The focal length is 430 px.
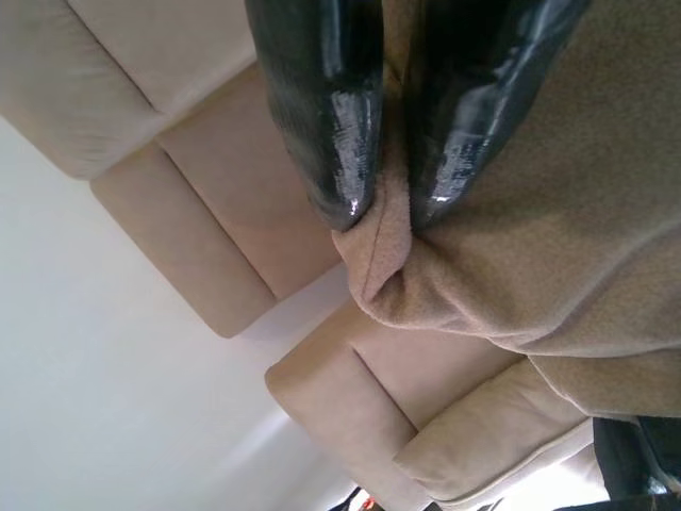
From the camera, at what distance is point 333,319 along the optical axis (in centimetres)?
86.5

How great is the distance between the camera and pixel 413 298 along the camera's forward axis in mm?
98

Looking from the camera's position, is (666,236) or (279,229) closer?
(666,236)

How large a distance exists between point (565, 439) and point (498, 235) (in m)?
0.93

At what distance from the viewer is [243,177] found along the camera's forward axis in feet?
3.30

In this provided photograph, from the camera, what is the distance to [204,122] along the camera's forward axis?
3.042ft

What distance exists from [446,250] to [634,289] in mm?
48

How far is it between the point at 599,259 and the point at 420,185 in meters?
0.05

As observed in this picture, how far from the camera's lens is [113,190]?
0.97m

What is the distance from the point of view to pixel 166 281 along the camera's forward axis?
1.11m

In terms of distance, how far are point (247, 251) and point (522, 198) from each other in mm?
1057

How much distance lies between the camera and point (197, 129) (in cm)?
93.2

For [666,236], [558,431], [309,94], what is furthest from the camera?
[558,431]

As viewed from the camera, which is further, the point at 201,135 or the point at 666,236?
the point at 201,135

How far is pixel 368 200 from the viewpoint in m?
0.08

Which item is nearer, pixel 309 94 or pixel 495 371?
pixel 309 94

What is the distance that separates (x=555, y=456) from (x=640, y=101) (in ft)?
3.18

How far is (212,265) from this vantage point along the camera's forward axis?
109.9 centimetres

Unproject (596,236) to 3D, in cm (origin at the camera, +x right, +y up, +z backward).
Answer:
(5.6, 0.3, -9.3)

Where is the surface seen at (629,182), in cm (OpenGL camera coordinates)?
(5.9, 1.4, -8.8)

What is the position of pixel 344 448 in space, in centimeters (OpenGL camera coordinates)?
(0.8, -39.8, -86.5)

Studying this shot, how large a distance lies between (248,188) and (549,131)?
98.1 cm

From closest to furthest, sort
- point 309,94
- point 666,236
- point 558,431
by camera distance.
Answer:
point 309,94
point 666,236
point 558,431
